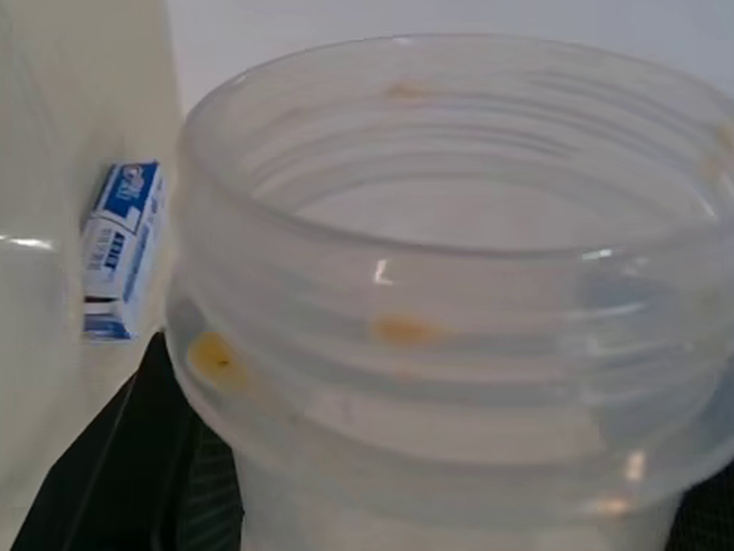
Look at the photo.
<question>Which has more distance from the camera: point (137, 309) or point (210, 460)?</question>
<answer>Point (137, 309) lies farther out.</answer>
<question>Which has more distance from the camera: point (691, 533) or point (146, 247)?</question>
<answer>Point (146, 247) lies farther out.</answer>
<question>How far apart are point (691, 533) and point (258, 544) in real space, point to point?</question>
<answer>Approximately 4.5 centimeters.</answer>
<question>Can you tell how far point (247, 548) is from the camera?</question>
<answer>About 7.8 centimeters.</answer>
